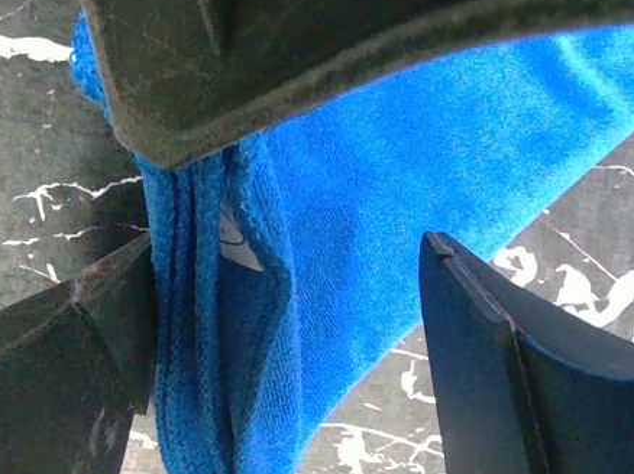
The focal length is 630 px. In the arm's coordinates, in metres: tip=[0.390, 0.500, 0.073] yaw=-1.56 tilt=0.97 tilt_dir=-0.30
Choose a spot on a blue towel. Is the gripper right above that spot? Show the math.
Blue towel: at (445, 149)
Where the gripper would land: (234, 231)
Gap right in the image: about 0.068 m
Gap up in the image: about 0.025 m
Image right, in the arm's axes = (cos(yaw), sin(yaw)) = (cos(-1.56), sin(-1.56)) = (0.011, -1.000)
Image up, in the arm's axes = (-sin(yaw), cos(yaw)) = (1.000, 0.011)
Move = gap right * image right + gap up * image up = 0.068 * (0.011, -1.000) + 0.025 * (1.000, 0.011) = (0.026, -0.068) m
Target = tip + move = (0.390, 0.500) + (0.026, -0.068) = (0.416, 0.432) m
Distance to move = sqrt(0.026^2 + (-0.068)^2) = 0.073 m
Lined up (within 0.02 m)? 0.073 >= 0.02, so no
